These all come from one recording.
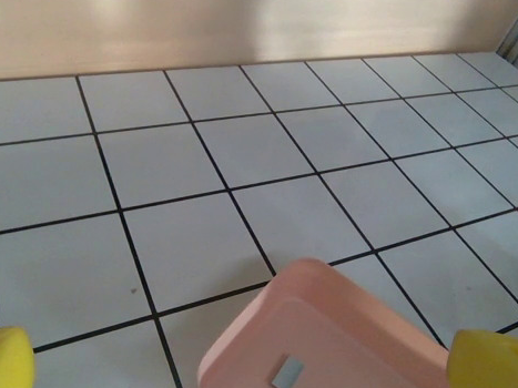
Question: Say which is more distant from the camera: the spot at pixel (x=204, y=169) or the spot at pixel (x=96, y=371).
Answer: The spot at pixel (x=204, y=169)

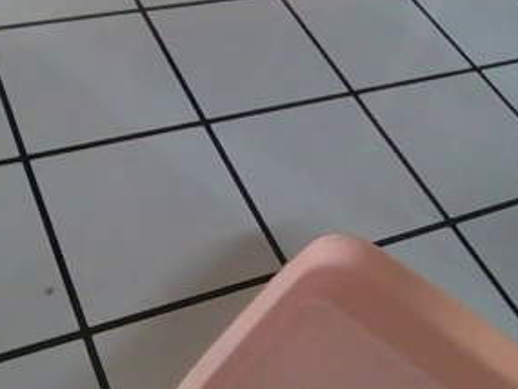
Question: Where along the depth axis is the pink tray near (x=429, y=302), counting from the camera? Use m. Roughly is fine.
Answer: 0.31 m

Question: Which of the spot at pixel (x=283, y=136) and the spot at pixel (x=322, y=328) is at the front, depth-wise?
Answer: The spot at pixel (x=322, y=328)

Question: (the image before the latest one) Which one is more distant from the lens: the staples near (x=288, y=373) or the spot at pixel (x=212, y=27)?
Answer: The spot at pixel (x=212, y=27)

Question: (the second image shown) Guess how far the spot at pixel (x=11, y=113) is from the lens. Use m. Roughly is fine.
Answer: 0.37 m

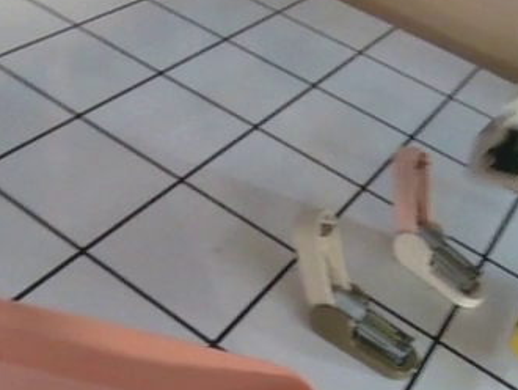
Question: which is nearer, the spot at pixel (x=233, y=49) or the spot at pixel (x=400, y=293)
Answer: The spot at pixel (x=400, y=293)

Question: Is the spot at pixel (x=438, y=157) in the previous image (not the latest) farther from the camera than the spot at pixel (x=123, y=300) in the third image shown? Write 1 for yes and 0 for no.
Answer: 1

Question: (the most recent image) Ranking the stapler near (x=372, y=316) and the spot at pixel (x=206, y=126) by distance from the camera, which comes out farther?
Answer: The spot at pixel (x=206, y=126)

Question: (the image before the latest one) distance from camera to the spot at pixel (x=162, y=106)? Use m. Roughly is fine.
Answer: 0.40 m

